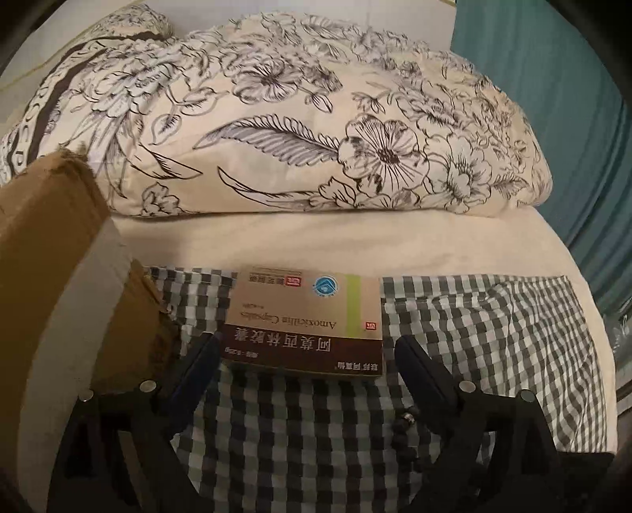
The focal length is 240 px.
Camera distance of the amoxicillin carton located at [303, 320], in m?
0.15m
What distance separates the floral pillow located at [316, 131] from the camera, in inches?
8in
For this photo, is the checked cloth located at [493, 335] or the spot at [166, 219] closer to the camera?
The checked cloth located at [493, 335]
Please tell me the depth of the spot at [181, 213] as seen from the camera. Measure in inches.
9in
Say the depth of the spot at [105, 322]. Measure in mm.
78mm
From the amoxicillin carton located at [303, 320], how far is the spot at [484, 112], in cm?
41cm
